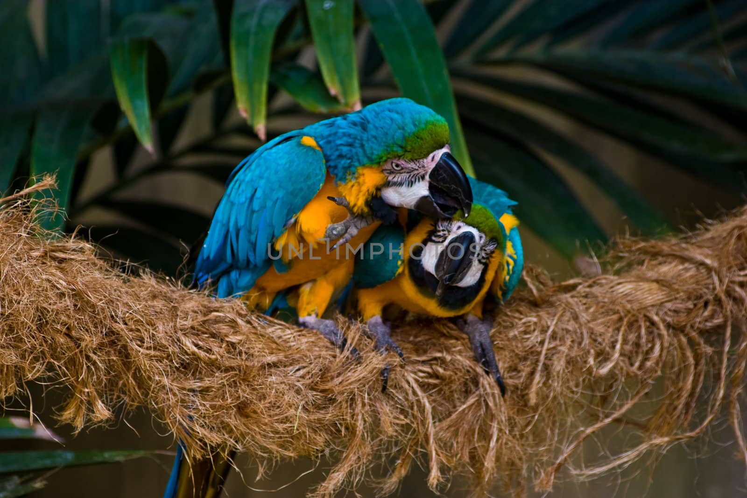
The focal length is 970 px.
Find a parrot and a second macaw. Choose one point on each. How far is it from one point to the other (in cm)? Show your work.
Parrot: pixel (322, 201), depth ~ 104.1 cm
Second macaw: pixel (444, 271), depth ~ 103.5 cm
Difference across the image ~ 15.1 cm
Depth difference = 104.1 - 103.5 = 0.6 cm
Straight-line distance = sqrt(difference across the image**2 + depth difference**2) = sqrt(15.1**2 + 0.6**2) = 15.1 cm
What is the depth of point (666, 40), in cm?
134.8
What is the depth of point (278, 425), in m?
0.955
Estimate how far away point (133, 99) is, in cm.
98.8
